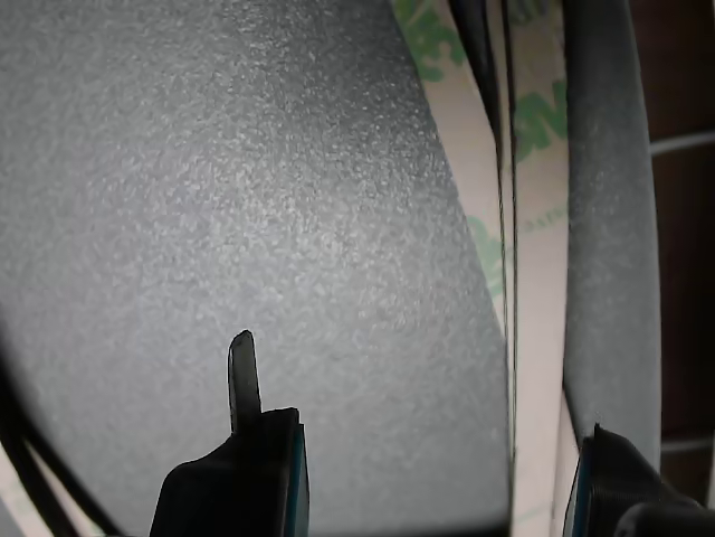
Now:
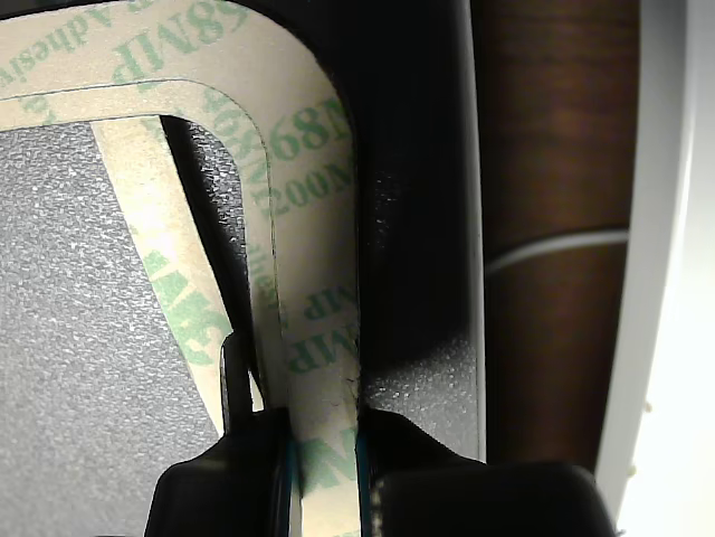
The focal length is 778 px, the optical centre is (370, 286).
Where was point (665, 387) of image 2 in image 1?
out of view
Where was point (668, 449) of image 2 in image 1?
out of view
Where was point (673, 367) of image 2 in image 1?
out of view
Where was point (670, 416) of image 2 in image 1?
out of view
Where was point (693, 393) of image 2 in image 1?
out of view
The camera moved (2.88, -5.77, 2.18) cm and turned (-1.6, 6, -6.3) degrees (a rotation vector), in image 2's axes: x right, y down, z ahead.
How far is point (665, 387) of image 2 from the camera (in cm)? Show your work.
Same point in image 1: out of view, so can't triangulate
Estimated depth: about 20.3 cm
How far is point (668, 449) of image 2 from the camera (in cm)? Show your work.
Same point in image 1: out of view, so can't triangulate
Estimated depth: about 21.8 cm
